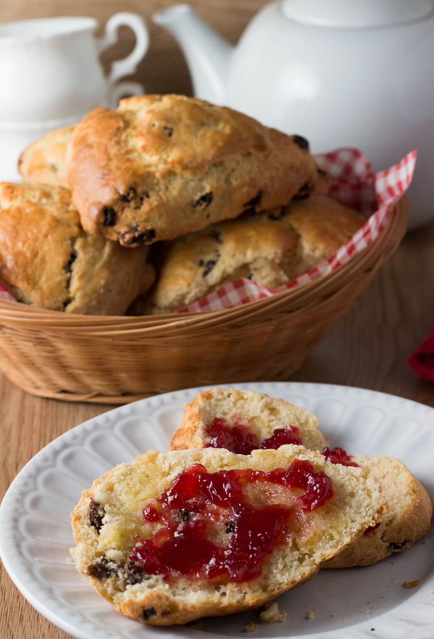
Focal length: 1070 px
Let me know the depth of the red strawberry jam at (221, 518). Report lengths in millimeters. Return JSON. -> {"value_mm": 332}
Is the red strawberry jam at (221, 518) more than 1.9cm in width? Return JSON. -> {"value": true}
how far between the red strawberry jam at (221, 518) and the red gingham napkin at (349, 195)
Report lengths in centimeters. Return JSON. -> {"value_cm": 23.3}
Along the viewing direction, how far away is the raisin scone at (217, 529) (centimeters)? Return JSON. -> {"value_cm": 33.1}
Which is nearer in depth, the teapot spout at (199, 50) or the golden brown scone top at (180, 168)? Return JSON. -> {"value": "golden brown scone top"}
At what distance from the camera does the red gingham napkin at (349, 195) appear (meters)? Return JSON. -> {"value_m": 0.519}
